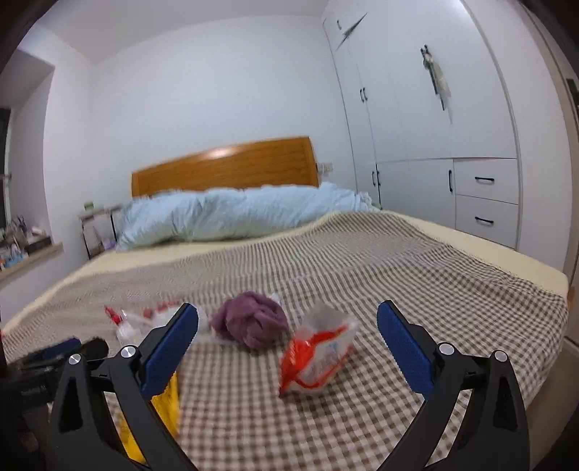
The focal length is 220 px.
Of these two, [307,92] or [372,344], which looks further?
[307,92]

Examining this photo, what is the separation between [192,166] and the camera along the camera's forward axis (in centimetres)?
178.2

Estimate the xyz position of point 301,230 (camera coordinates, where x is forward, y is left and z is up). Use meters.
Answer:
(0.861, -0.051, 0.037)

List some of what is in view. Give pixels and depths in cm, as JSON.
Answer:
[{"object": "yellow wrapper", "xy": [163, 408], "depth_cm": 16.5}, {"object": "snack bag", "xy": [315, 355], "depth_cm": 18.7}, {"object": "purple cloth", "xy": [253, 321], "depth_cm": 28.9}]

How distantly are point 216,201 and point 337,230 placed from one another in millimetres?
516

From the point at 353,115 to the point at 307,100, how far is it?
0.474 metres

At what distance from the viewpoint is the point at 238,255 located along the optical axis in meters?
0.711

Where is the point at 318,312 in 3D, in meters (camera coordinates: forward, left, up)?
(0.237, -0.034, -0.080)

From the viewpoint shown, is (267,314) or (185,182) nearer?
(267,314)

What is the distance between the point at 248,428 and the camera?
6.22 inches

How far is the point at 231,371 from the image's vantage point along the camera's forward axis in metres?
0.248

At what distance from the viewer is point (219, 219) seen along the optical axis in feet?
2.961

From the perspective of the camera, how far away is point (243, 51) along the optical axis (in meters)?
1.652

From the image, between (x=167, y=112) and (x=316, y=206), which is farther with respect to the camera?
(x=167, y=112)

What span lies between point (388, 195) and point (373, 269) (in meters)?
1.396

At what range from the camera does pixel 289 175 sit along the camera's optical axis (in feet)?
6.360

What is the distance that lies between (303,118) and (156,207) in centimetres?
155.8

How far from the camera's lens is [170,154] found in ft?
5.815
